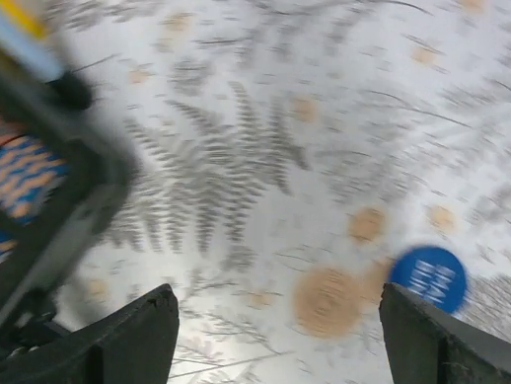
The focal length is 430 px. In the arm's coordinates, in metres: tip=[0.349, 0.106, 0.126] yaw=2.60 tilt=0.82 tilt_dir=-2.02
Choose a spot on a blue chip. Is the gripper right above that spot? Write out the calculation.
Blue chip: pixel (427, 279)
Spot straight below the gripper: (300, 258)
Gap right in the picture: about 0.078 m
Gap up in the picture: about -0.013 m
Picture right, in the arm's axes = (cos(yaw), sin(yaw)) = (cos(2.60), sin(2.60)) = (-0.857, 0.516)
Picture up, in the arm's axes = (-sin(yaw), cos(yaw)) = (-0.516, -0.857)
Move = gap right * picture right + gap up * picture up = 0.078 * (-0.857, 0.516) + (-0.013) * (-0.516, -0.857) = (-0.060, 0.051) m
Target = tip + move = (0.349, 0.106) + (-0.060, 0.051) = (0.289, 0.157) m
Distance to move = sqrt((-0.060)^2 + 0.051^2) = 0.079 m
Lined up (within 0.02 m)? 0.079 >= 0.02, so no
